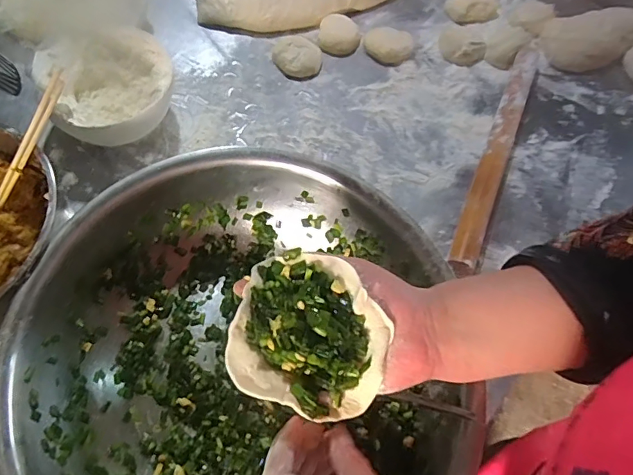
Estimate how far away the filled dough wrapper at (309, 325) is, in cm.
32.0
